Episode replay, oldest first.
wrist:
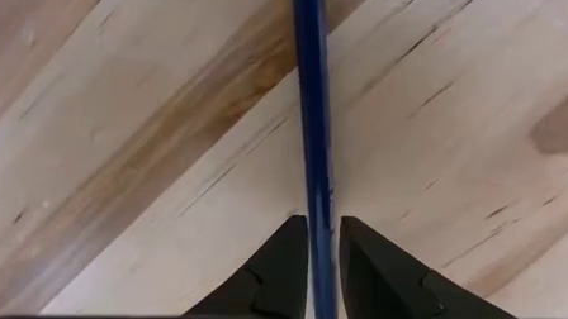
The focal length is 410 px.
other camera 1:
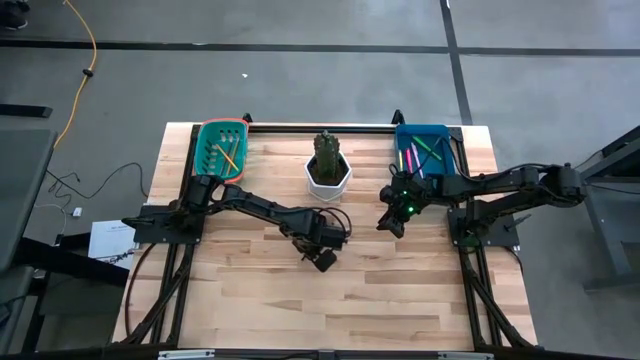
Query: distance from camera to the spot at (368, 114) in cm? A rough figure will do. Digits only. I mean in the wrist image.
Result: 11
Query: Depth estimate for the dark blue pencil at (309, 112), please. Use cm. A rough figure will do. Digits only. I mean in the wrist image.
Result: 11
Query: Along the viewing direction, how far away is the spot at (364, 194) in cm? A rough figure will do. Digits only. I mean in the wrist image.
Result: 12
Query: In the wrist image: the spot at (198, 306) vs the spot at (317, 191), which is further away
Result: spot at (317, 191)
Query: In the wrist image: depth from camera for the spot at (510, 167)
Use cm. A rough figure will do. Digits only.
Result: 12
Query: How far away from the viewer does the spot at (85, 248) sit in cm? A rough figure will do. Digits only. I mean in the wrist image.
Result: 12
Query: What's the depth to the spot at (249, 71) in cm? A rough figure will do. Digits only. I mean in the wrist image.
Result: 10
